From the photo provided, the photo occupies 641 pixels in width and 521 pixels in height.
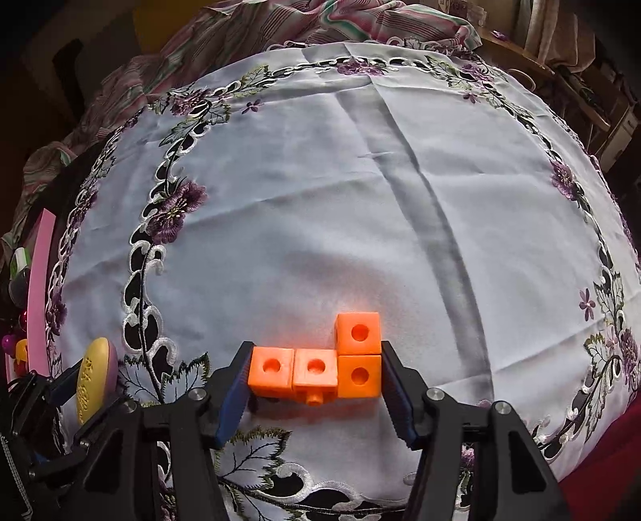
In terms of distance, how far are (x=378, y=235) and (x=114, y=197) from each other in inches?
10.88

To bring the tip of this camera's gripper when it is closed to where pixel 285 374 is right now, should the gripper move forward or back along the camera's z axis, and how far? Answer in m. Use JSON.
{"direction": "back", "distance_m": 0.031}

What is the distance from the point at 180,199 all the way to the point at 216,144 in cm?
6.9

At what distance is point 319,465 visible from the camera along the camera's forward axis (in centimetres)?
10.2

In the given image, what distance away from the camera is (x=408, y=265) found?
138 millimetres

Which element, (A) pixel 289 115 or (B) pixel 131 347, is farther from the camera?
(A) pixel 289 115

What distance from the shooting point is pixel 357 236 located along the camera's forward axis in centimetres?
14.8

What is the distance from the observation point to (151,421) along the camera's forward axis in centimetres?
6.2

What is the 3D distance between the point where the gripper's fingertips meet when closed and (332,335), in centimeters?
1.1

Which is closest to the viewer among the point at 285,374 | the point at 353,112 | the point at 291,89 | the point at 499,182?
the point at 285,374

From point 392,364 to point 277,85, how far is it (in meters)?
0.306

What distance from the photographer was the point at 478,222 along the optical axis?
0.465ft

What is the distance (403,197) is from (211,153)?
0.174 m

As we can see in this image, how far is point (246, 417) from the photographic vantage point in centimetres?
11.5

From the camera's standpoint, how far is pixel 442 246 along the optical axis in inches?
5.47

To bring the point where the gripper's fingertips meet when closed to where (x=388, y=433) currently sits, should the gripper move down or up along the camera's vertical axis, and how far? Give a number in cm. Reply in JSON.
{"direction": "down", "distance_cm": 4.2}

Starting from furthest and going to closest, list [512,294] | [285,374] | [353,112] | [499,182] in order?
[353,112] → [499,182] → [512,294] → [285,374]

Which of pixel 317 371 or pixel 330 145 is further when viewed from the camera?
pixel 330 145

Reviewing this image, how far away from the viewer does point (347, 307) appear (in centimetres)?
13.3

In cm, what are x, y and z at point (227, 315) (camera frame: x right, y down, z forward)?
(-5.2, 2.1, 13.9)

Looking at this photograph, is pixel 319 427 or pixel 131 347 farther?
pixel 131 347

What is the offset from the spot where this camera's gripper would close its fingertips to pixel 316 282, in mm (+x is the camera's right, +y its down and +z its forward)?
(0, -35, 11)

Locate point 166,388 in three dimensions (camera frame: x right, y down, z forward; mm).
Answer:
(-94, 69, 124)

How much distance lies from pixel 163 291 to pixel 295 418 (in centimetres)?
12.1

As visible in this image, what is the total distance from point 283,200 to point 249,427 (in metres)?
0.145

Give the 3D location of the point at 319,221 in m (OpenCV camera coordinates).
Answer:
(0.003, -0.038, 0.155)

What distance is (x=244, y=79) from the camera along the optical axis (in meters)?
0.242
